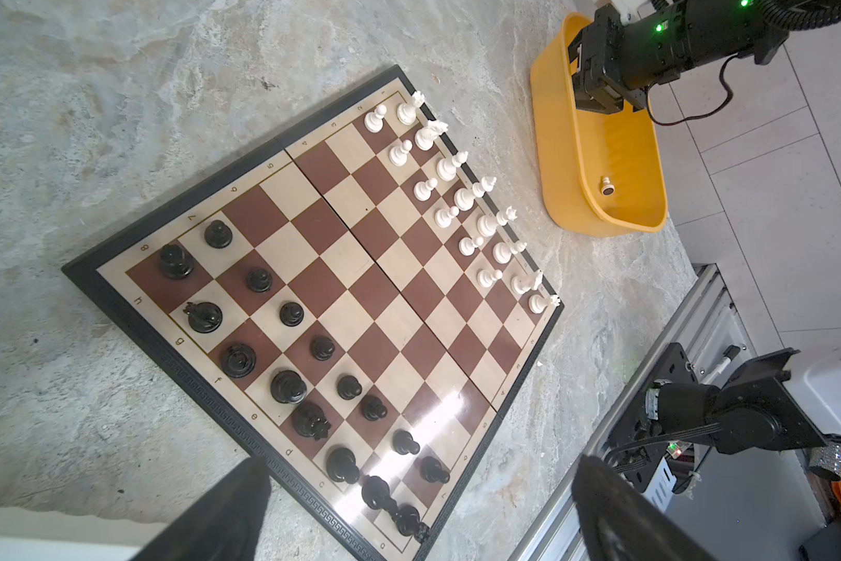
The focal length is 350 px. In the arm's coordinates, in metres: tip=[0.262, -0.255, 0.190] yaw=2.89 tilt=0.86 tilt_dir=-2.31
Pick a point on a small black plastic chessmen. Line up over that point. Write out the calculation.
Small black plastic chessmen: pixel (287, 385)
Going straight down, the gripper lands at: (300, 419)
Offset right in the image ≈ -0.012 m
Offset up in the image ≈ 0.021 m
Image right, in the arm's axes = (cos(yaw), sin(yaw)) = (cos(2.89), sin(2.89)) = (-0.969, 0.249)
Image up, in the arm's axes = (-sin(yaw), cos(yaw)) = (-0.249, -0.969)
Move = offset right · image right + offset up · image up = -0.012 · (-0.969, 0.249) + 0.021 · (-0.249, -0.969) = (0.006, -0.023) m
Goal = tip + move = (0.262, -0.255) + (0.006, -0.023) = (0.268, -0.278) m
Distance to move = √(0.006² + (-0.023)²) = 0.024 m
Lined up before the move (within 0.02 m)? 0.024 ≥ 0.02, so no
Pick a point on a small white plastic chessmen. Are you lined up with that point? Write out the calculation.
Small white plastic chessmen: pixel (447, 167)
Going straight down, the gripper lands at: (300, 419)
Offset right in the image ≈ 0.111 m
Offset up in the image ≈ 0.201 m
Image right, in the arm's axes = (cos(yaw), sin(yaw)) = (cos(2.89), sin(2.89)) = (-0.969, 0.249)
Image up, in the arm's axes = (-sin(yaw), cos(yaw)) = (-0.249, -0.969)
Move = offset right · image right + offset up · image up = 0.111 · (-0.969, 0.249) + 0.201 · (-0.249, -0.969) = (-0.158, -0.167) m
Goal = tip + move = (0.262, -0.255) + (-0.158, -0.167) = (0.104, -0.422) m
Distance to move = √((-0.158)² + (-0.167)²) = 0.230 m
Lined up (within 0.02 m)? 0.230 ≥ 0.02, so no
